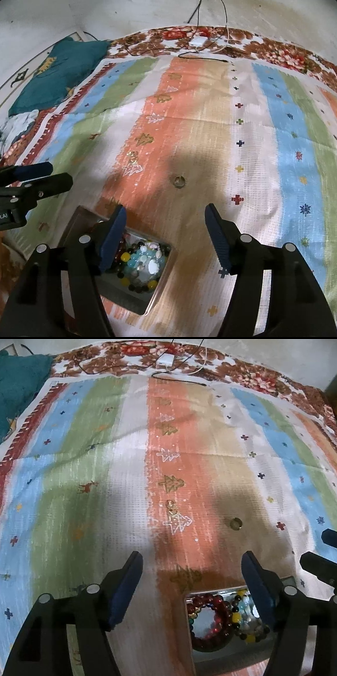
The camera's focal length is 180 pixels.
What is the direct line distance between the small gold earring near [172, 507] and the striped cloth near [85, 469]?
16.2 cm

Is the surface at [93, 596] located more distant from the camera compared to the small gold earring near [172, 507]?
No

Checking: how far is the surface at [161, 472] from my camera right now?
30.8 cm

